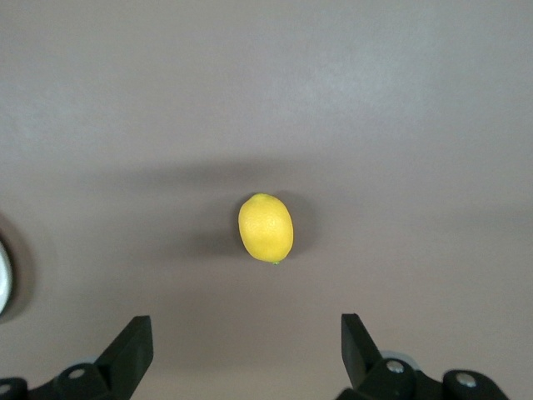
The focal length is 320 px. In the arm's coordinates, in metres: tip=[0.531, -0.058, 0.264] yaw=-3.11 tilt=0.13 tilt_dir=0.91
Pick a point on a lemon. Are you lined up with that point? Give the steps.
Lemon: pixel (265, 222)
Spot straight below the gripper: (272, 212)
Gap right in the picture ≈ -0.008 m
Gap up in the picture ≈ -0.011 m
Picture right, in the arm's axes = (cos(yaw), sin(yaw)) = (cos(-3.11), sin(-3.11)) = (-1.000, -0.032)
Picture up, in the arm's axes = (-sin(yaw), cos(yaw)) = (0.032, -1.000)
Move = gap right * picture right + gap up * picture up = -0.008 * (-1.000, -0.032) + (-0.011) * (0.032, -1.000) = (0.008, 0.011) m
New position = tip + move = (0.531, -0.058) + (0.008, 0.011) = (0.539, -0.047) m
Distance to move = sqrt(0.008^2 + 0.011^2) = 0.014 m
Lined up (within 0.02 m)? 0.014 < 0.02, so yes
